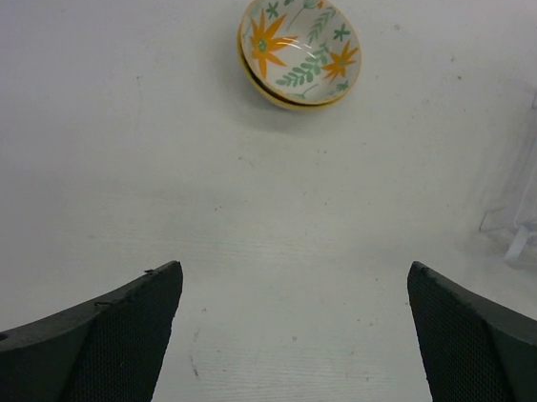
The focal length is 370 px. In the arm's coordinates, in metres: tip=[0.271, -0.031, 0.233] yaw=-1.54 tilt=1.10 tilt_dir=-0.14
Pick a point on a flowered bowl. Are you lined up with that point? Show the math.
Flowered bowl: pixel (299, 50)
Where the gripper would land, going straight down: (224, 300)
Error right in the picture ≈ 0.060 m
Error up in the picture ≈ 0.264 m
Picture right, in the arm's axes = (cos(yaw), sin(yaw)) = (cos(-1.54), sin(-1.54)) = (0.031, -1.000)
Picture up, in the arm's axes = (-sin(yaw), cos(yaw)) = (1.000, 0.031)
Move = error right × picture right + error up × picture up = 0.060 × (0.031, -1.000) + 0.264 × (1.000, 0.031) = (0.266, -0.052) m
Target = tip + move = (0.271, -0.031) + (0.266, -0.052) = (0.537, -0.083) m
Distance to move = √(0.266² + (-0.052)²) = 0.271 m
Lined up (within 0.02 m)? 0.271 ≥ 0.02, so no
